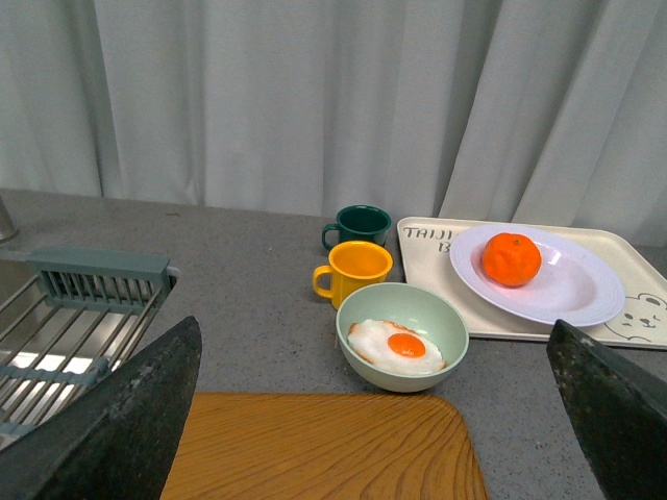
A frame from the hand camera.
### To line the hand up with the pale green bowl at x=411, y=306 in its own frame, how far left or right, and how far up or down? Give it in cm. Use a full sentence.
The sideways and vertical offset from the gripper's axis to the pale green bowl at x=411, y=306 is 8.0 cm to the right and 22.2 cm down.

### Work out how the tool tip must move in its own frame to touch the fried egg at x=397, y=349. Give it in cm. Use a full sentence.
Using the gripper's own axes, the move from the fingertips to the fried egg at x=397, y=349 is 5.8 cm to the right, 23.6 cm down and 25.0 cm forward.

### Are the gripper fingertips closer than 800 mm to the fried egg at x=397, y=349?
yes

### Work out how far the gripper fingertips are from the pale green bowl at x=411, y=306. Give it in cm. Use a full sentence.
The gap from the gripper tips to the pale green bowl at x=411, y=306 is around 38.6 cm.

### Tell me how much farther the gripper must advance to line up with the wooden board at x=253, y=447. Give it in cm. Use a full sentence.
Ignoring sideways offset, the wooden board at x=253, y=447 is ahead of the fingertips along the approach axis by 14.7 cm.

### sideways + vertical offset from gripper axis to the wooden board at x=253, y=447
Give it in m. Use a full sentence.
To line the gripper up with the wooden board at x=253, y=447 in its own frame, it should move 0.078 m to the left and 0.253 m down.

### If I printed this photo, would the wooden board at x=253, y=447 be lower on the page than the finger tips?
Yes.

